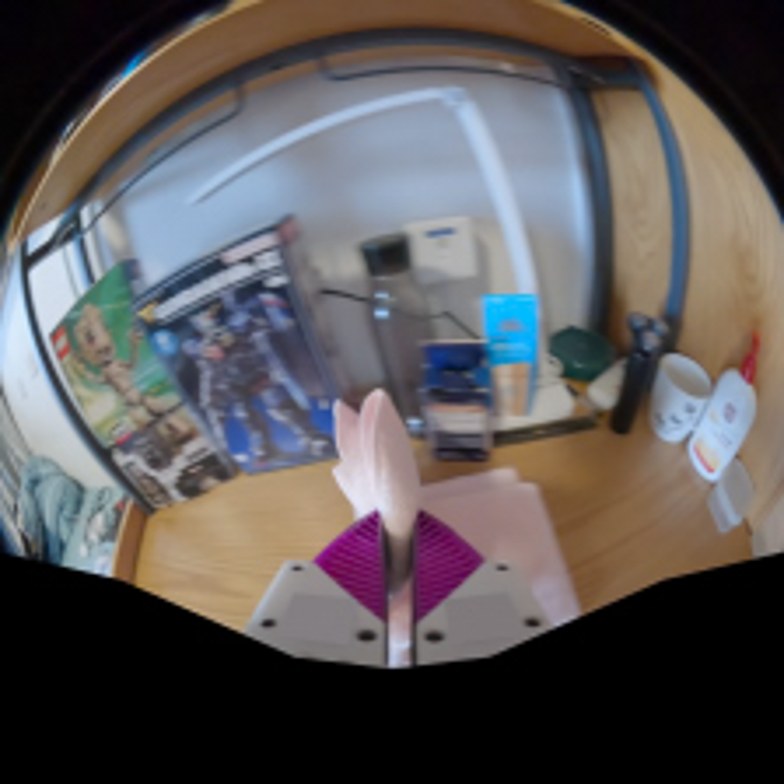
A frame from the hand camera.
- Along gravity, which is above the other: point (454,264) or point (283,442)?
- Point (454,264) is higher.
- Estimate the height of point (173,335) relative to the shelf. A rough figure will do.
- Its height is 0.25 m.
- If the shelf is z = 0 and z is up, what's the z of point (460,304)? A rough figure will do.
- Its height is 0.10 m.
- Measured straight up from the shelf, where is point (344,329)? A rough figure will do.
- Its height is 0.12 m.
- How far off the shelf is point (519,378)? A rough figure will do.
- Its height is 0.09 m.
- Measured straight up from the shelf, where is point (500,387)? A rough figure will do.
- It's 0.07 m up.
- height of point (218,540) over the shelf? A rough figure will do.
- It's 0.00 m up.
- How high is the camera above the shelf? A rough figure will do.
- The camera is at 0.31 m.
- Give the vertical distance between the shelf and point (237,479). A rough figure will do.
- Its height is 0.00 m.
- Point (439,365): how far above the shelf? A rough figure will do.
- It's 0.12 m up.
